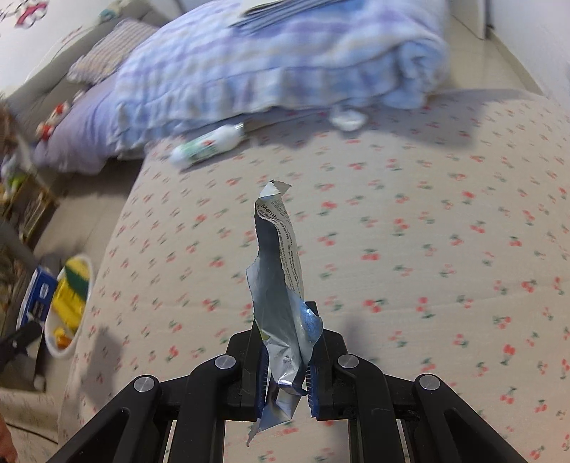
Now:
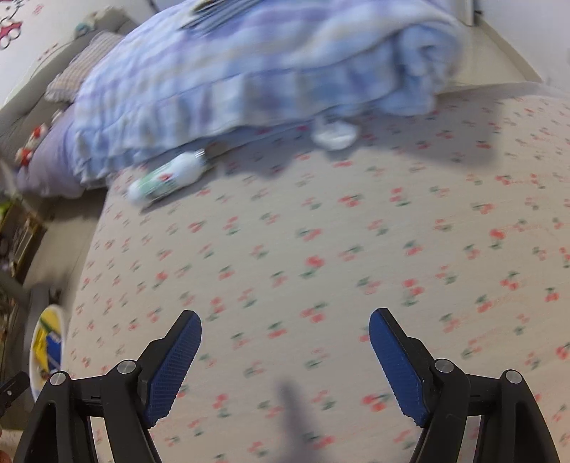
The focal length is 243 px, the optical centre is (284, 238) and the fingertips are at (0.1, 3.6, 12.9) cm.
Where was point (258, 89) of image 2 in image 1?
[292, 80]
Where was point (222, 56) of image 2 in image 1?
[265, 52]
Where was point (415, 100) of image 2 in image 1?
[410, 96]
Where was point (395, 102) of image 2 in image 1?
[395, 97]
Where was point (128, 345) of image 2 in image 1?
[164, 274]
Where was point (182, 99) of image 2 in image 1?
[228, 82]
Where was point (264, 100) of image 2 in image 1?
[296, 88]
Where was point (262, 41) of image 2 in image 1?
[298, 44]
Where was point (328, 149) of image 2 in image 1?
[342, 130]
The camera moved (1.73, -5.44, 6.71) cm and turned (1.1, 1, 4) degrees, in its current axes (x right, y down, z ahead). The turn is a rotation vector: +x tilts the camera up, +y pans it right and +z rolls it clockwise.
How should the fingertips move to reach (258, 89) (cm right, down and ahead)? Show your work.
Same point in image 1: (292, 80)
Lens distortion: too large to triangulate
Depth ≈ 20.6 cm
Right of the camera ≈ -2.5 cm
Down from the camera ≈ -14.6 cm
From the fingertips = (right, down, depth) - fingertips = (-2.5, -14.6, 20.6) - (0.1, 3.6, 12.9) = (-2.6, -18.2, 7.7) cm
Would closing now pinch that exact spot? no
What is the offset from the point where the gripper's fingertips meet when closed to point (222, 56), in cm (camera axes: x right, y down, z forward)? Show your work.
Same point in image 1: (265, 52)
Lens distortion: too large to triangulate
Depth ≈ 18.2 cm
Right of the camera ≈ -6.0 cm
Down from the camera ≈ -17.7 cm
From the fingertips = (right, down, depth) - fingertips = (-6.0, -17.7, 18.2) - (0.1, 3.6, 12.9) = (-6.1, -21.3, 5.3) cm
Would closing now pinch that exact spot? no
